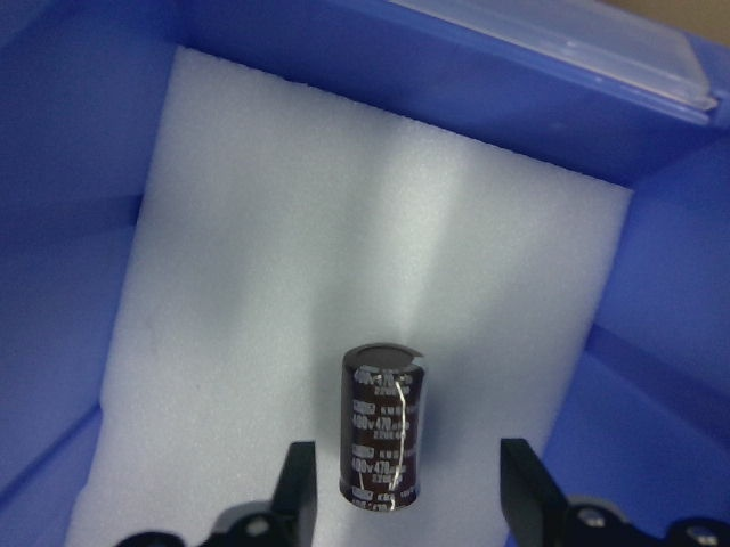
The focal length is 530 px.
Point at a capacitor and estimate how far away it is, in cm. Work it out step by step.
Location: (383, 375)
Opposite edges: (377, 511), (385, 343)
Size in pixels = √((385 − 377)² + (511 − 343)²) = 168 px
Real size ≈ 6.3 cm
Depth = focal length × real size ÷ size in pixels = 530 × 6.3 ÷ 168 = 19.9 cm
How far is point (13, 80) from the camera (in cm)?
11.8
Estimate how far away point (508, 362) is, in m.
0.223
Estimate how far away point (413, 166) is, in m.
0.208
